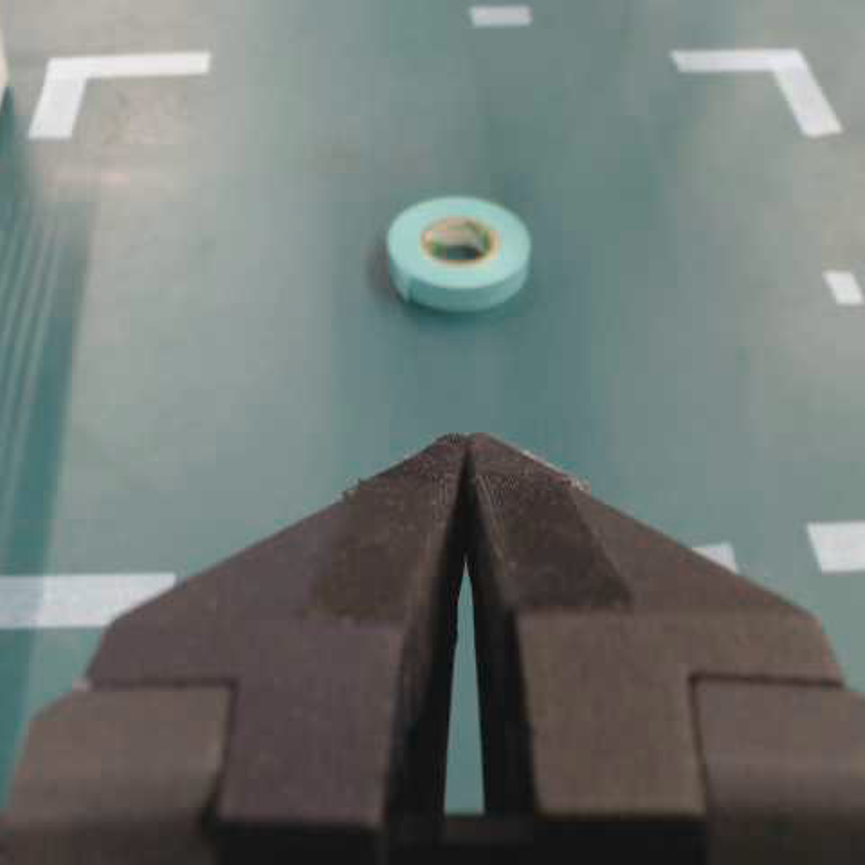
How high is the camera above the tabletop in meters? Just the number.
0.283

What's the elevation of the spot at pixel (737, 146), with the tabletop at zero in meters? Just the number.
0.000

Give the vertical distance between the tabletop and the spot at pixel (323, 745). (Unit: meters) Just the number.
0.226

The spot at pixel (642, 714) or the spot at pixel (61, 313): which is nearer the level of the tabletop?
spot at pixel (61, 313)

